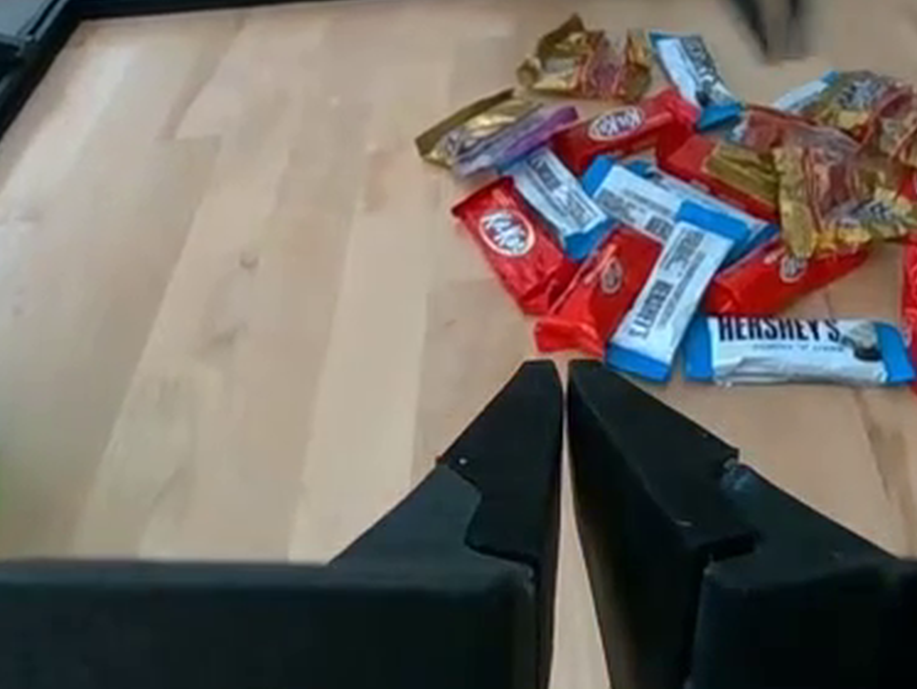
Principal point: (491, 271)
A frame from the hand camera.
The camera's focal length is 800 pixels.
Assuming camera axes x right, y down, z forward, what's the position vector of the candy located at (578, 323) with respect to the gripper fingertips, in mm? (30, 5, 247)
